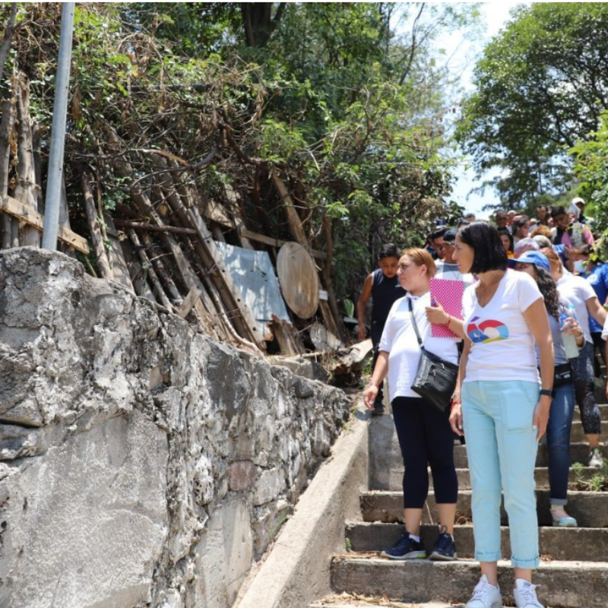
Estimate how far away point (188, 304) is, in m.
6.67
